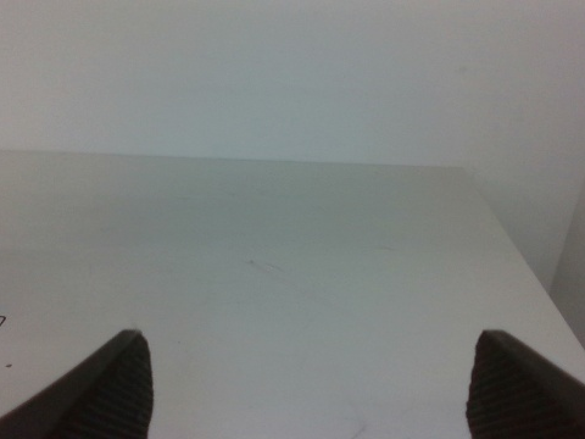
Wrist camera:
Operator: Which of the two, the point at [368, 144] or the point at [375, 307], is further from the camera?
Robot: point at [368, 144]
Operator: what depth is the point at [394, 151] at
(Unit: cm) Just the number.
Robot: 66
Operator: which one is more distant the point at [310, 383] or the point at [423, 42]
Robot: point at [423, 42]
